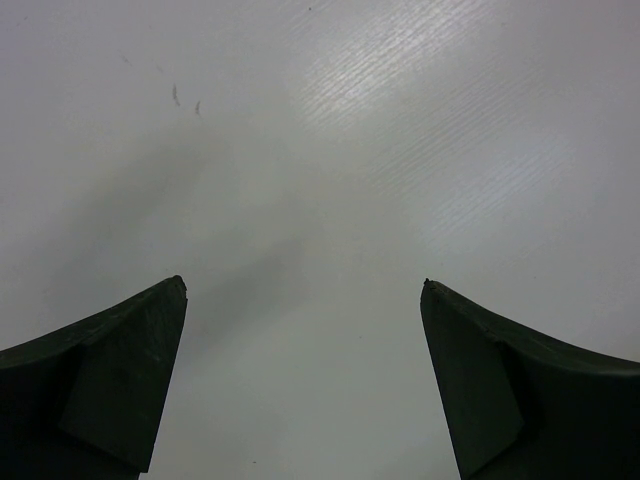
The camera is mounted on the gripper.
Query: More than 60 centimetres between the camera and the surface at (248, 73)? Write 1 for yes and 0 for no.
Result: 0
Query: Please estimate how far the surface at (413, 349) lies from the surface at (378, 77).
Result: 23.1 centimetres
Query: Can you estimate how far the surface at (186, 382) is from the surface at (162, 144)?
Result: 19.7 centimetres
